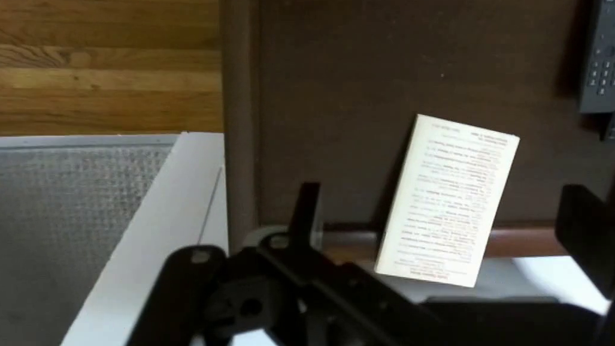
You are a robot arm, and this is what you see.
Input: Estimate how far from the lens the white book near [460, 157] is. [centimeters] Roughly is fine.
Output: 49cm.
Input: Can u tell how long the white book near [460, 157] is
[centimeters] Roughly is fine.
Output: 19cm.
